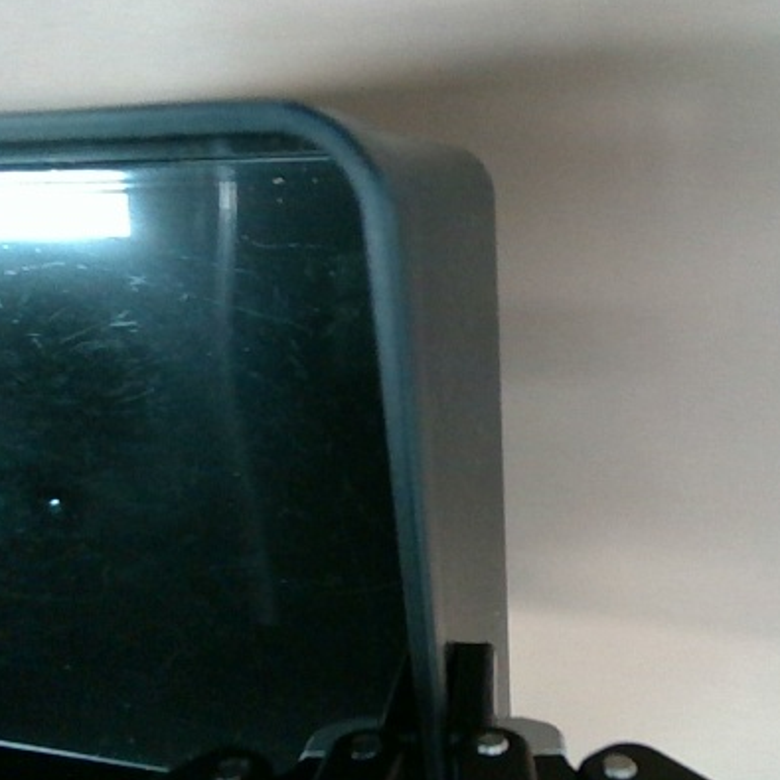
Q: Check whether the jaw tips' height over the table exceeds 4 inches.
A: Yes.
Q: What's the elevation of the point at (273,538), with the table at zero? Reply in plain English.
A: It's 5 inches up.
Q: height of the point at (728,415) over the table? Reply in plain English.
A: Its height is 0 inches.
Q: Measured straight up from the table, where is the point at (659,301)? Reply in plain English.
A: It's 0 inches up.
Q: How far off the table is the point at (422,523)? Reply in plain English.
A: It's 8 inches up.
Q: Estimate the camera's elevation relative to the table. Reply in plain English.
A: It's 12 inches up.
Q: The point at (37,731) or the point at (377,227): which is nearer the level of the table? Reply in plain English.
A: It's the point at (37,731).
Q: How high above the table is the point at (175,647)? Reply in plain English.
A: It's 6 inches up.
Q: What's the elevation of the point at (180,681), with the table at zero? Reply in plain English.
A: Its height is 6 inches.
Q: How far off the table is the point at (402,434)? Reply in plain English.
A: Its height is 8 inches.
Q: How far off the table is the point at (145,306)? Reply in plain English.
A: Its height is 5 inches.
